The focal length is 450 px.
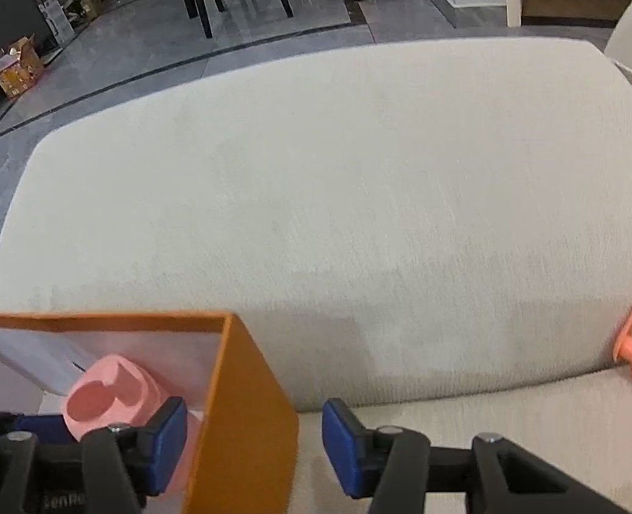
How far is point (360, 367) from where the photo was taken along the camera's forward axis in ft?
0.913

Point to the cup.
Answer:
(109, 398)

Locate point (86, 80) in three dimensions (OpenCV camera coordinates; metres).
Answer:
(-1.152, -0.949, 2.010)

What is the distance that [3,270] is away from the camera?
348 millimetres

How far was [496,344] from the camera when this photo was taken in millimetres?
265

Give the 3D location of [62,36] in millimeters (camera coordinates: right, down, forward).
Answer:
(-1918, -1813, 2882)

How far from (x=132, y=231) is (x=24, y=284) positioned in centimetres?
12.2

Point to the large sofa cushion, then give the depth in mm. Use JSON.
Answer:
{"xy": [355, 231], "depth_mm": 283}

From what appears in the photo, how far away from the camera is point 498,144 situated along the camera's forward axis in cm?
28.9

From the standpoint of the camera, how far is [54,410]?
285mm

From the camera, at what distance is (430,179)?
0.287m

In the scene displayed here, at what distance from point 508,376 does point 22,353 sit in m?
0.318

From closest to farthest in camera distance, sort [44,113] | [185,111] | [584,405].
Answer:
[584,405], [185,111], [44,113]

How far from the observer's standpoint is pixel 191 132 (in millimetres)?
350

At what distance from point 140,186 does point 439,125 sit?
0.230 m

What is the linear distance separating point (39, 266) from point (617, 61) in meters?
0.550

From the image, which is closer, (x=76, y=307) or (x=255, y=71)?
(x=76, y=307)

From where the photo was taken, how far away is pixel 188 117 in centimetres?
36.1
